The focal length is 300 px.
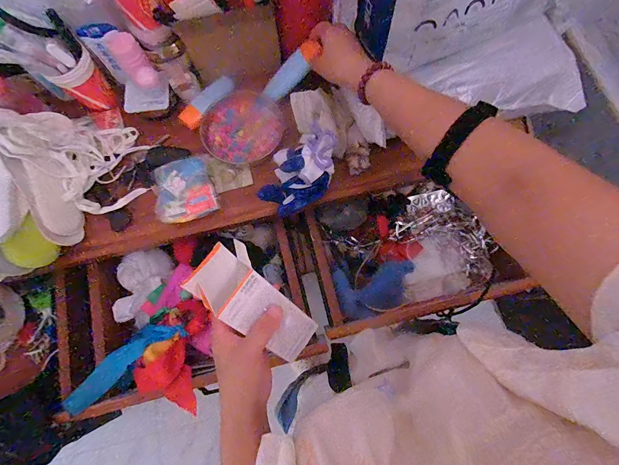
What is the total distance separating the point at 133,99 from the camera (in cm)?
50.1

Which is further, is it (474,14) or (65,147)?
(65,147)

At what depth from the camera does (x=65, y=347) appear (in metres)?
0.505

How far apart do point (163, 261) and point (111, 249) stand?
0.084 metres

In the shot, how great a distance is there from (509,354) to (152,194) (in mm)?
511

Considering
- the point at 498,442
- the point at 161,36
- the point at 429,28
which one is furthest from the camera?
the point at 161,36

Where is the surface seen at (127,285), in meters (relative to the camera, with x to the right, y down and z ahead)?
(-0.322, 0.095, 0.541)

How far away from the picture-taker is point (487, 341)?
0.281 metres

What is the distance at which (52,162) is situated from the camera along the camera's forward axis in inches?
17.97

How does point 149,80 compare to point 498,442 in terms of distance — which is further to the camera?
point 149,80

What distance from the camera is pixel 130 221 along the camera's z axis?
19.56 inches

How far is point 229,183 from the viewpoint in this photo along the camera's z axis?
0.501 metres

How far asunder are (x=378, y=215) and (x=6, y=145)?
0.571 metres

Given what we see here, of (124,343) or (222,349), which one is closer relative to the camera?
(222,349)

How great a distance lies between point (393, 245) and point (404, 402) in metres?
0.341

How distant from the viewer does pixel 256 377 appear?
0.992 ft

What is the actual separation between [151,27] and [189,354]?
0.495m

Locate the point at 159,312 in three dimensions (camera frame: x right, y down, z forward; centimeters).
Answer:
(-24.4, 13.0, 49.5)

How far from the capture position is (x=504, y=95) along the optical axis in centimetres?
46.3

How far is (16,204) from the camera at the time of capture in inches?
16.54

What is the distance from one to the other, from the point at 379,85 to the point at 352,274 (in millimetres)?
306

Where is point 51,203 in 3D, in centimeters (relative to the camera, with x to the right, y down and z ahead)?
(-38.0, -4.3, 44.8)

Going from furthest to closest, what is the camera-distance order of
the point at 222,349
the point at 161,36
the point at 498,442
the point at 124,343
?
the point at 124,343 → the point at 161,36 → the point at 222,349 → the point at 498,442
